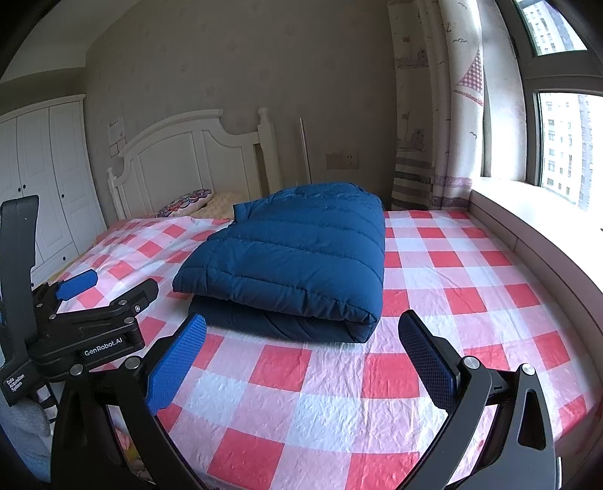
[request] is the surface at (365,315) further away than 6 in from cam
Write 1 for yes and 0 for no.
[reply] 1
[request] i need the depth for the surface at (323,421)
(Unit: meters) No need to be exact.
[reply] Approximately 0.18 m.
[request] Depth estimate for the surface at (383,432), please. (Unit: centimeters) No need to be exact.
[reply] Depth: 15 cm.
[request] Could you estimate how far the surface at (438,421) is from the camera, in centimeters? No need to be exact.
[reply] Maybe 15 cm.
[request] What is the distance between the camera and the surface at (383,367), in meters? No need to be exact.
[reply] About 0.22 m from the camera.
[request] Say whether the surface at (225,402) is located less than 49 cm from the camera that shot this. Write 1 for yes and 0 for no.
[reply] 1
